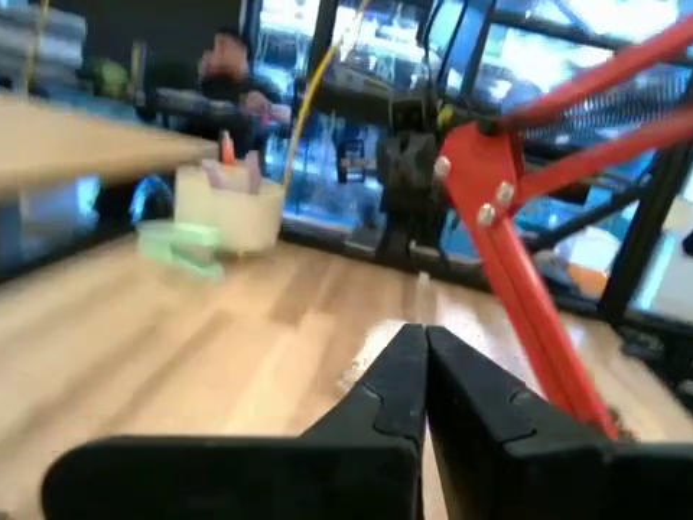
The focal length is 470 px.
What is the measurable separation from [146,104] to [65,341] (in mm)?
2166

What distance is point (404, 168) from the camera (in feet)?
1.846

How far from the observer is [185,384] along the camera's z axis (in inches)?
15.25

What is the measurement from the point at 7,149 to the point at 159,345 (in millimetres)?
507

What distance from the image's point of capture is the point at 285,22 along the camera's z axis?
2.441 meters

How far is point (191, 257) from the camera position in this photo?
0.651 m

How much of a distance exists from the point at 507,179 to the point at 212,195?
1.411 ft

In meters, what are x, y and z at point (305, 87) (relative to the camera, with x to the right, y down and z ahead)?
(-0.091, -0.385, 1.053)

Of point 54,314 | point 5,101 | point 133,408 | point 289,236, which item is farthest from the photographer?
point 5,101

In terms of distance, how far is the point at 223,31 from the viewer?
8.027 ft

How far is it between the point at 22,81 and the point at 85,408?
271.7 cm

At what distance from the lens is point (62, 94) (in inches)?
97.29

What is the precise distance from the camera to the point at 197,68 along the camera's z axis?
2.480m

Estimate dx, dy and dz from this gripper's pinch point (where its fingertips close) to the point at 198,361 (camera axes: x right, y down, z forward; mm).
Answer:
(-147, 71, 316)

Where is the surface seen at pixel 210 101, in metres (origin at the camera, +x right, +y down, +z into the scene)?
(-0.658, -0.766, 2.299)

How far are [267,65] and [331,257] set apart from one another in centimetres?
201.5

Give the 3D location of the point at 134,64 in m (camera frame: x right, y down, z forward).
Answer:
(-1.094, -1.014, 2.471)

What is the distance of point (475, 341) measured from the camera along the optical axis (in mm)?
572

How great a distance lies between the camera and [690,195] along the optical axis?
2102 mm

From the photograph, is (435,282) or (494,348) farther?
(435,282)

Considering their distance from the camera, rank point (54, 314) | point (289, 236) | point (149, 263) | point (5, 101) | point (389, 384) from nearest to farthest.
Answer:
1. point (389, 384)
2. point (54, 314)
3. point (149, 263)
4. point (289, 236)
5. point (5, 101)

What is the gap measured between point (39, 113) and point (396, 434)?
4.336ft

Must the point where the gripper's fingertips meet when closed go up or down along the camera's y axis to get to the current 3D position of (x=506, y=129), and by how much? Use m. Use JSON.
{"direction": "up", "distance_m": 0.119}

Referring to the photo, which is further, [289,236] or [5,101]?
[5,101]

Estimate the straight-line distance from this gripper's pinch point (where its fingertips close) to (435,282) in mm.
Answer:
676

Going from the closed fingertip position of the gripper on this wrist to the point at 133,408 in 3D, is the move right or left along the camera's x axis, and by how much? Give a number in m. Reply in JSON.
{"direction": "left", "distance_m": 0.172}
